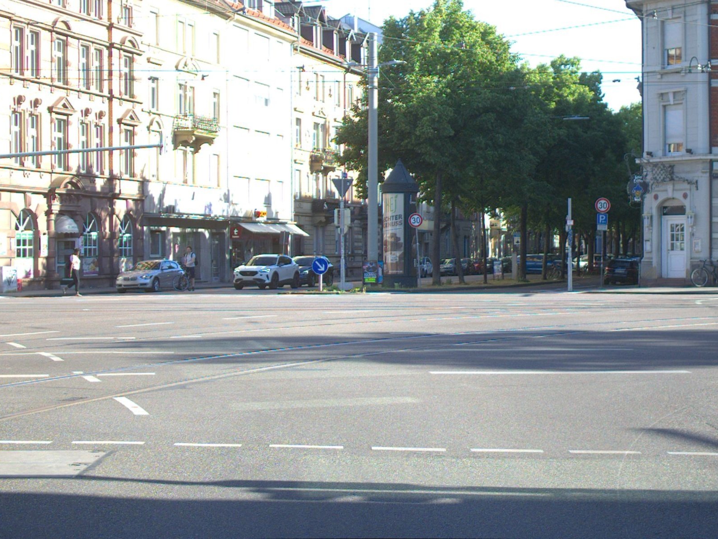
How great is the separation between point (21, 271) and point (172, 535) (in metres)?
56.9

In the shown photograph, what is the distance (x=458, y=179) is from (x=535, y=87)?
22.1 feet

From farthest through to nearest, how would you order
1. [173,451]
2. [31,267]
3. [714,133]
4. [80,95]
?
[80,95] > [31,267] > [714,133] > [173,451]

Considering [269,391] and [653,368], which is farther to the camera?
[653,368]

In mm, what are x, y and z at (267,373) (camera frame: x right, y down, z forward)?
(-1011, 1132, 16977)

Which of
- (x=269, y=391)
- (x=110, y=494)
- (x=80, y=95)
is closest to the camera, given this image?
(x=110, y=494)

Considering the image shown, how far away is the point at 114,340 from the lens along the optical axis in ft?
73.6

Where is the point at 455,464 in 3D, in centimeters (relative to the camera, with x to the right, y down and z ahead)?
(65, 130, 1030)

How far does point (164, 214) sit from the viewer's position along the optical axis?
3042 inches

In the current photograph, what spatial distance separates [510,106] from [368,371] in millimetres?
52729

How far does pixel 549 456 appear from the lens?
10.8m

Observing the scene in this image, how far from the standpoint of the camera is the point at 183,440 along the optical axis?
11131 millimetres

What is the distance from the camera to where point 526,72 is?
69.1 metres

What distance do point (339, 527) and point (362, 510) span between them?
537mm

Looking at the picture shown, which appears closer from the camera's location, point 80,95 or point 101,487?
point 101,487

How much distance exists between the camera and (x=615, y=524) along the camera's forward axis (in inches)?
325

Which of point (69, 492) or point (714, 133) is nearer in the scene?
point (69, 492)

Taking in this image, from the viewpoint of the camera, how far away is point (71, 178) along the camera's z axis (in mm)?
68086

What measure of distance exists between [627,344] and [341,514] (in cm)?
1364

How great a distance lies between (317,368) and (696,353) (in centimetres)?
537

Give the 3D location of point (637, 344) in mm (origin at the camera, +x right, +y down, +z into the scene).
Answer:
(3913, 1044, 21584)

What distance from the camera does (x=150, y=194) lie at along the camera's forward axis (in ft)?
248

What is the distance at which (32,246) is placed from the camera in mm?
66070
